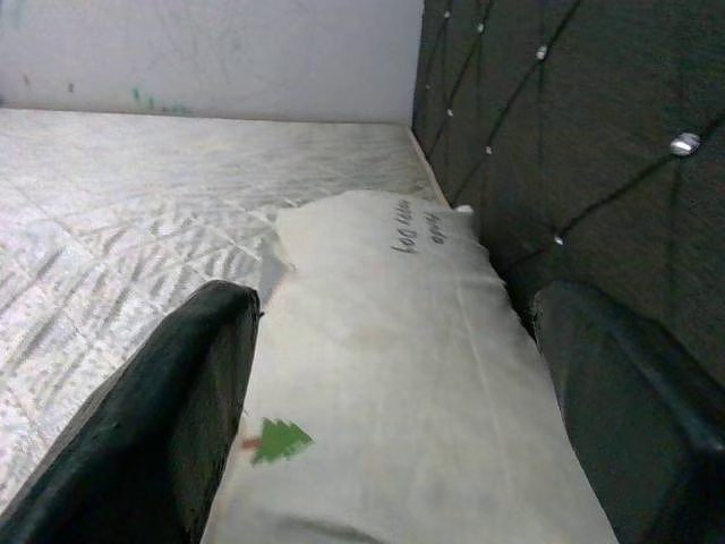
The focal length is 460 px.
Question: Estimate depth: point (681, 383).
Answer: 6.6 cm or so.

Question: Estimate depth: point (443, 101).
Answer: 106.5 cm or so.

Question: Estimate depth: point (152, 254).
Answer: 79.3 cm or so.

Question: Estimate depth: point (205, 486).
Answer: 7.6 cm or so.

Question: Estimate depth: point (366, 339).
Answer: 41.9 cm or so.

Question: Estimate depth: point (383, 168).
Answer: 116.3 cm or so.

